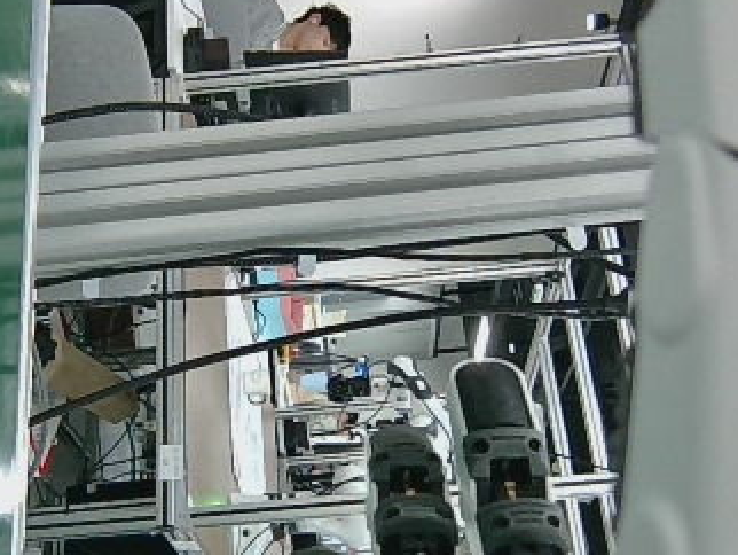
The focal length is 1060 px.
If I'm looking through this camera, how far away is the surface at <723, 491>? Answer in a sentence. It's 64 millimetres away.
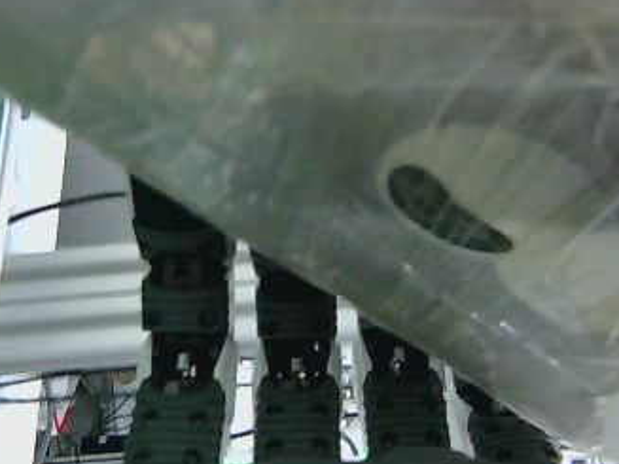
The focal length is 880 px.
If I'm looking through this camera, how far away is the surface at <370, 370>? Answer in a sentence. It's 183 millimetres away.
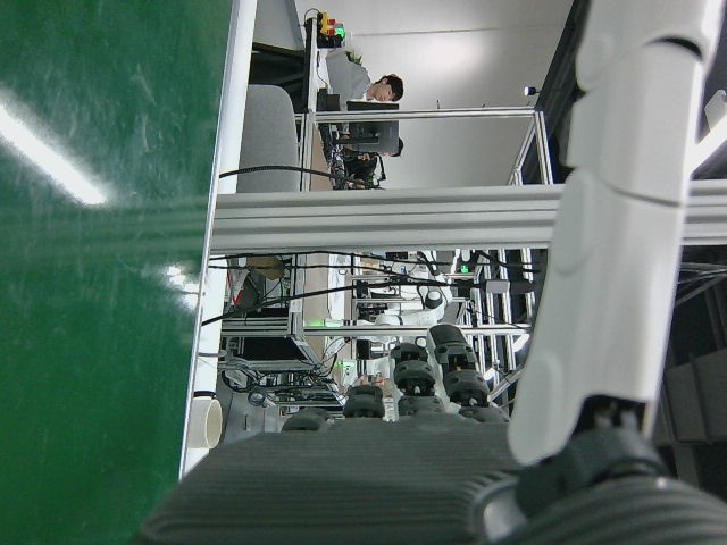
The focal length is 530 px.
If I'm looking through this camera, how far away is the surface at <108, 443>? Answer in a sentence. It's 249 millimetres away.
